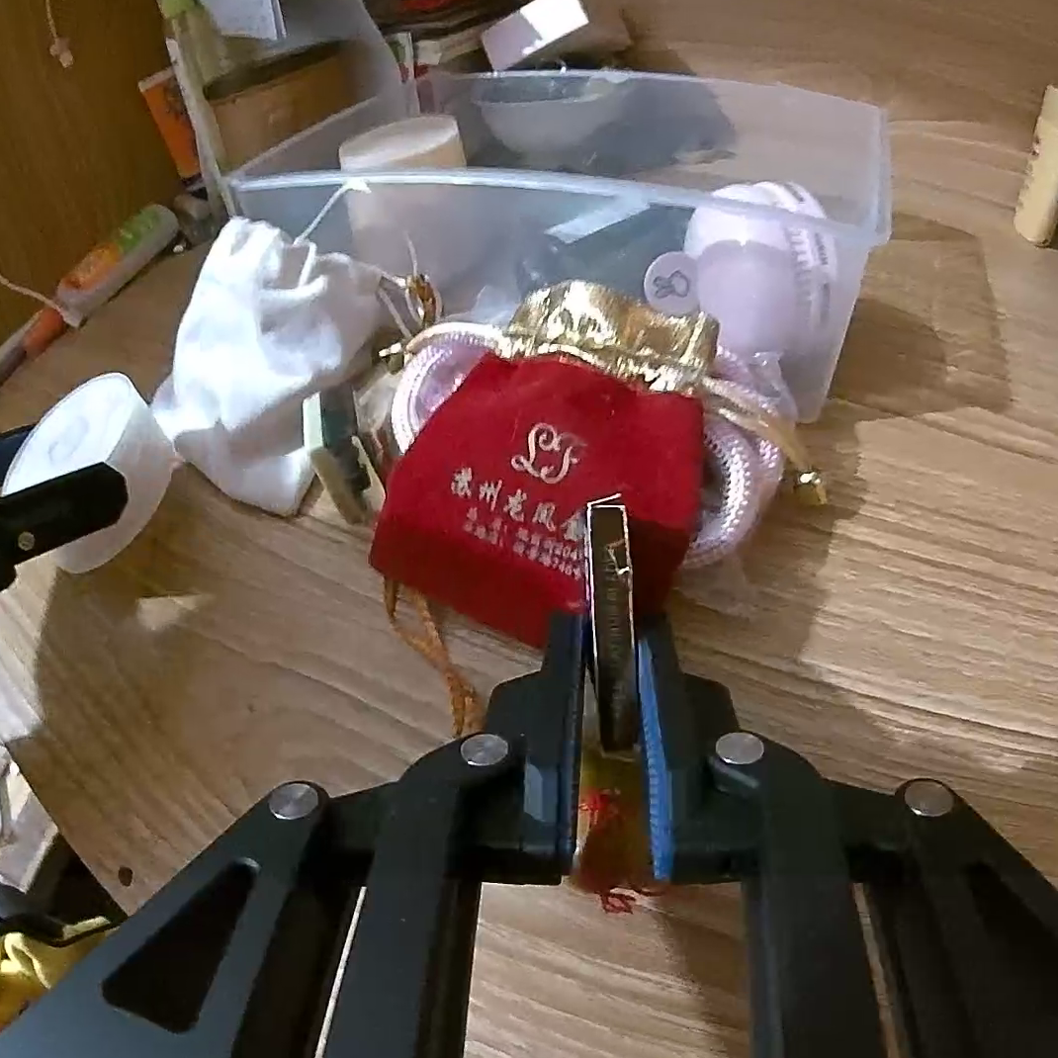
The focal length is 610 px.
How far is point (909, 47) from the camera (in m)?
0.272
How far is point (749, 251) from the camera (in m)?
0.154
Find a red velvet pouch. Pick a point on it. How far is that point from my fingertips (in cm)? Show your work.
Where the fingertips would meet: at (605, 649), depth ≈ 12.9 cm
Red velvet pouch: at (550, 477), depth ≈ 14.2 cm
Forward = object depth - fingertip depth = 14.2 - 12.9 = 1.3 cm
Right of the fingertips ≈ -1.3 cm
Down from the fingertips ≈ -3.7 cm
Total distance = sqrt(forward^2 + right^2 + down^2) = sqrt(1.3^2 + (-1.3)^2 + (-3.7)^2) = 4.1 cm
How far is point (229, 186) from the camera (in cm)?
20.1
